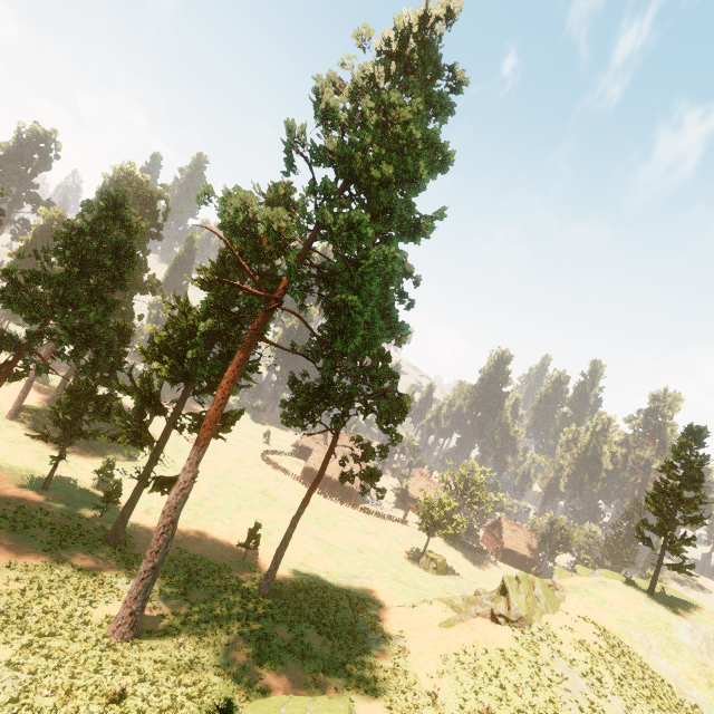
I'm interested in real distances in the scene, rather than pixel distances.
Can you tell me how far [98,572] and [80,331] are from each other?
1697cm

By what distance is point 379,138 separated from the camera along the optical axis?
2275cm

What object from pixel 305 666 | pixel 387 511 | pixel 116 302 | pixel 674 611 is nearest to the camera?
pixel 305 666

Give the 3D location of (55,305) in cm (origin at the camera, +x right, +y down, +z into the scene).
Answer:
(-2318, -398, 2742)

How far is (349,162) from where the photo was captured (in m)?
21.2

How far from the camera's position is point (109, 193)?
984 inches

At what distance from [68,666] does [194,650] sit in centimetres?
620

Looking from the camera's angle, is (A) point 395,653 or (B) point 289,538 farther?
(B) point 289,538

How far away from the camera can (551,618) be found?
87.9 feet

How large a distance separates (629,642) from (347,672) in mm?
22269

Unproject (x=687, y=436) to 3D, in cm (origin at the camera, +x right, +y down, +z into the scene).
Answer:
(3217, 776, 3472)

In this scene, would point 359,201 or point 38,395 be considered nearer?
point 359,201

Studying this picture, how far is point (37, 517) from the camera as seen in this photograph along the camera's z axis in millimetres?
27266

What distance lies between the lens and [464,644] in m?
25.2

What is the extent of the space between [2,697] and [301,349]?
2195cm

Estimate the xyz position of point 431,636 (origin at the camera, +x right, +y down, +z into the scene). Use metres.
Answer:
(5.74, 21.61, 27.61)

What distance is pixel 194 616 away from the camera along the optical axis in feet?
75.9

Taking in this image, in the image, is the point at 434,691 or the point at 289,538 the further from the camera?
the point at 289,538

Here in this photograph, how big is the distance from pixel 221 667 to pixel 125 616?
5.90m

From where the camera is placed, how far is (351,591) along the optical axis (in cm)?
3359

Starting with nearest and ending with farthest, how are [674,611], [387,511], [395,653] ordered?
[395,653] → [674,611] → [387,511]

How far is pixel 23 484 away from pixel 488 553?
7830 cm

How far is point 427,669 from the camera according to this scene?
2356 centimetres
